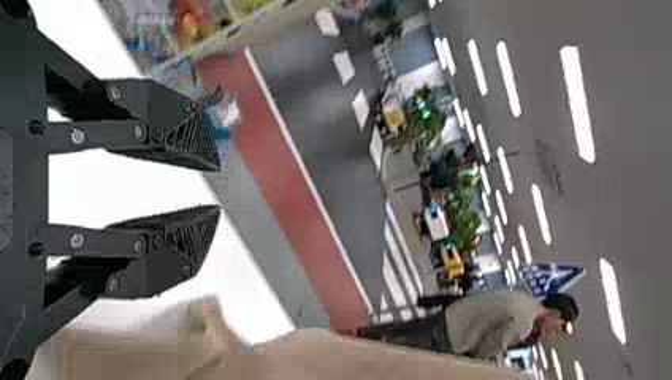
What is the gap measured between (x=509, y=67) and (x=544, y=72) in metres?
1.301

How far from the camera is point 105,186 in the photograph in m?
0.379

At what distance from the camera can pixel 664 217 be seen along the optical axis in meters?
2.852

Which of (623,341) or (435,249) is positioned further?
(435,249)

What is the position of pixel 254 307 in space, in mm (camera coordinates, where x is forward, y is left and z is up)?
(554, 132, -194)

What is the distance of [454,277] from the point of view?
8.840 m

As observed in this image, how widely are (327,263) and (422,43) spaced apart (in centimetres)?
1132.0

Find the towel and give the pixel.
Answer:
(317, 357)

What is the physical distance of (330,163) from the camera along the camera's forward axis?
404.8 cm

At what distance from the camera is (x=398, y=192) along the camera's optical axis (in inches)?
302.60

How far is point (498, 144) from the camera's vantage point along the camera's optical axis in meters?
8.010

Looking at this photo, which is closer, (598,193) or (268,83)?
(268,83)

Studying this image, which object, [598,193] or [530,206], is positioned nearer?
[598,193]

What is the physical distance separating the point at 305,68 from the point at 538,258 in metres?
6.758

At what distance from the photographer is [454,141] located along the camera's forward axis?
10388 millimetres

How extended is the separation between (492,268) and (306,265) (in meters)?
9.221

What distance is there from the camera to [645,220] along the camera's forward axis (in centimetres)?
314.0

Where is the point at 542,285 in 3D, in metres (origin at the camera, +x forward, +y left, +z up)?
(2.970, -1.803, -0.851)
